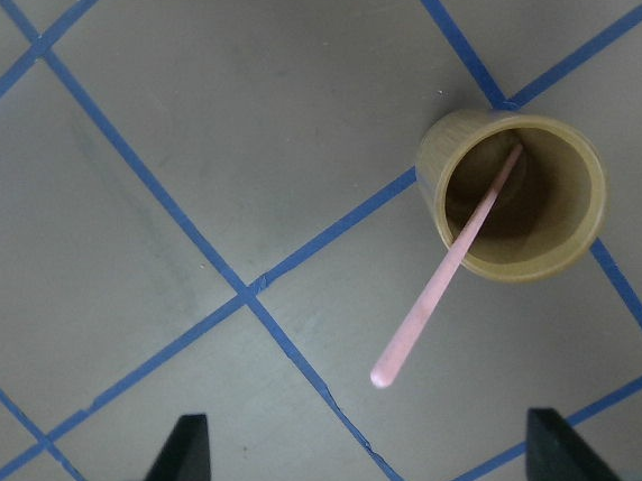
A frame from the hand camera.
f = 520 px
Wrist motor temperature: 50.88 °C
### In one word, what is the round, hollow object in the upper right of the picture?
Cup

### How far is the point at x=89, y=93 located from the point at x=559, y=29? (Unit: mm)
334 mm

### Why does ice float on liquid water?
Ice floats because it is less dense than liquid water.

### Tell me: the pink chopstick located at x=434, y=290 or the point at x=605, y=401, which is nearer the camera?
the pink chopstick located at x=434, y=290

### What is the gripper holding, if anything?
nothing

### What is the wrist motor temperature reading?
50.88 °C

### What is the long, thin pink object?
a stick

